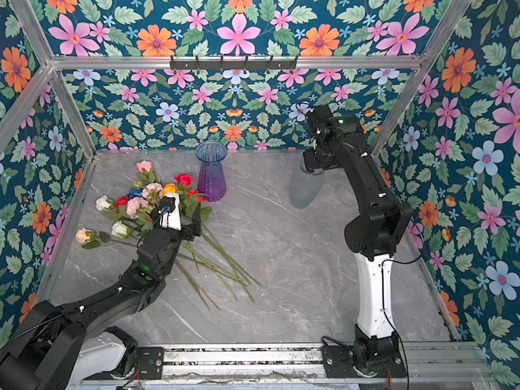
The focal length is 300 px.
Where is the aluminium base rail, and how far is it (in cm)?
(235, 376), 73.5 cm
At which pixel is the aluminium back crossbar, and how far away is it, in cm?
(237, 64), 93.8 cm
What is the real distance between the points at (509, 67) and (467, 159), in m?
0.239
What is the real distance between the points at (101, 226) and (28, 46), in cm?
59.0
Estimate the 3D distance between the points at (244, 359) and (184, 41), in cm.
91.1
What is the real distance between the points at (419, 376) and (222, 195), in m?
0.723
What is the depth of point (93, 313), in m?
0.491
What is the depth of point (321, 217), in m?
1.040
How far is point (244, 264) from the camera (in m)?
0.920
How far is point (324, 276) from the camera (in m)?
0.896
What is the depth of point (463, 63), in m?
0.819
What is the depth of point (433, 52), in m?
0.905
